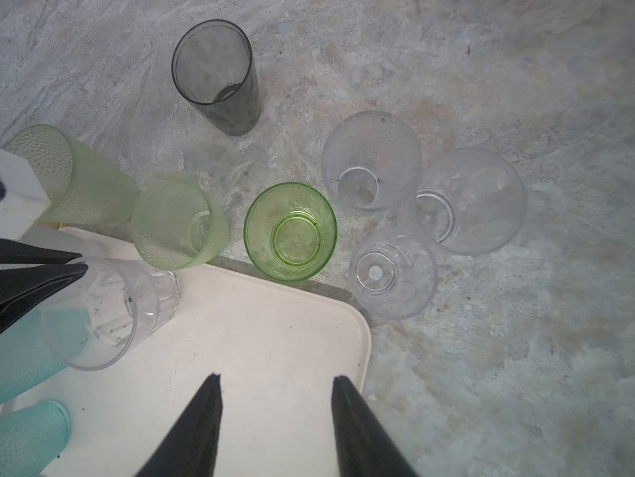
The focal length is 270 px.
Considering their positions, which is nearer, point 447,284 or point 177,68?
point 177,68

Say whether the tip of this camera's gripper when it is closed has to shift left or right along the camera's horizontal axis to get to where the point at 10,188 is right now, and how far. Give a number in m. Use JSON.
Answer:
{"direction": "left", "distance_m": 0.117}

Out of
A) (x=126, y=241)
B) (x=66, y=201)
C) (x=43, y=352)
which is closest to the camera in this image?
(x=66, y=201)

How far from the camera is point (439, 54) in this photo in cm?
30.3

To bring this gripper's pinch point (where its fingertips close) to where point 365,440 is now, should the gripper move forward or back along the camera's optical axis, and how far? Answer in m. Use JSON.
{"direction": "back", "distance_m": 0.026}

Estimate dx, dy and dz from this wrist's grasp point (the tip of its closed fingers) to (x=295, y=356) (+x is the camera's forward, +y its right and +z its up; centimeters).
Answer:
(17.9, -0.8, -6.2)

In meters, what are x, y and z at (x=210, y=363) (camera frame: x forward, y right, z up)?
(0.271, -0.114, -0.125)

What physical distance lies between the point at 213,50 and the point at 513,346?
1.259 feet

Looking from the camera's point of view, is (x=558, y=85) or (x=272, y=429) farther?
(x=558, y=85)

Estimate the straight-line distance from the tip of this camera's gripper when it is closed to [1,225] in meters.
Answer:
0.14

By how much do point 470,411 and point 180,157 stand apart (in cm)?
38.6

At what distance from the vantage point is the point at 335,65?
0.30 m

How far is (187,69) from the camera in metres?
0.24

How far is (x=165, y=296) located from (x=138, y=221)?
0.260 feet

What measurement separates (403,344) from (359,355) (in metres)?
0.04

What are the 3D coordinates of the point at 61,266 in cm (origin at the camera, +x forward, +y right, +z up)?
(17.5, -19.3, -2.0)

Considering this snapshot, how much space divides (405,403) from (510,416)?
3.55 inches

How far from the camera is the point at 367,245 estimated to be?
0.28 meters

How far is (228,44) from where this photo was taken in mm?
240

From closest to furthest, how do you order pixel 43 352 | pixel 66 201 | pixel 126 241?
pixel 66 201 → pixel 43 352 → pixel 126 241

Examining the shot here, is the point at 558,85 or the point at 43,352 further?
the point at 558,85

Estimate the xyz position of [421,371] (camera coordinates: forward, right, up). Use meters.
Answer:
(0.275, 0.097, -0.120)

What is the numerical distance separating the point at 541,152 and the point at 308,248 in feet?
0.79

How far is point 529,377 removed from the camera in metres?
0.28

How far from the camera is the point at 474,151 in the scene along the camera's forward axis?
29.4 cm

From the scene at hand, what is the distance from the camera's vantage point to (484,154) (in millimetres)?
293

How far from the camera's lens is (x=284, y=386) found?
0.27m
